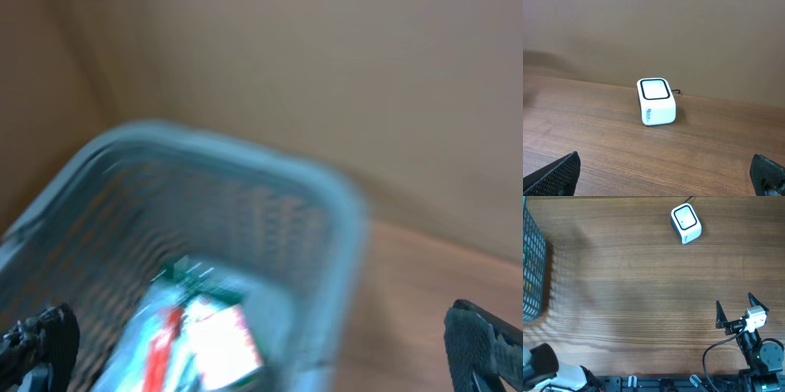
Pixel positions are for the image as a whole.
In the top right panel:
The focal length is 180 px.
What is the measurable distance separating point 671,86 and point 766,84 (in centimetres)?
31.2

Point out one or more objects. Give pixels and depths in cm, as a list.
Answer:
- scanner (655, 102): 44.6 cm
- plain brown wall (711, 44): 54.0 cm

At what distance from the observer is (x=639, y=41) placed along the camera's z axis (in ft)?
1.993

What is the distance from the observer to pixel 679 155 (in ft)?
1.186

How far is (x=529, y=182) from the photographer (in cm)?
6.5

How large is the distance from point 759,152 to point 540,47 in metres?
0.856

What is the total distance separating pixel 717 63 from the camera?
55.9 cm

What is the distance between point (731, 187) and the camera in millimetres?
291

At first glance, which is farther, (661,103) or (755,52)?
(755,52)

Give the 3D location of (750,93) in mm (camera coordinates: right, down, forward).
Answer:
(324, -14, 568)

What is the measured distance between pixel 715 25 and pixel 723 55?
3.71 inches

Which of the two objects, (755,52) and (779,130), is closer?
(779,130)

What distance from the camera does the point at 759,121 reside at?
48.2 centimetres

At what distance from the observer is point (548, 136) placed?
0.418 m

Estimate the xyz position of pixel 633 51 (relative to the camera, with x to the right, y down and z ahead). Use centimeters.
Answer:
(-7.1, -16.5, 63.0)

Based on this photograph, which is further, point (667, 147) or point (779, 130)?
point (779, 130)

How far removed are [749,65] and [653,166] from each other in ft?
1.396

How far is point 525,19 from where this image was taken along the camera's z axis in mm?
711
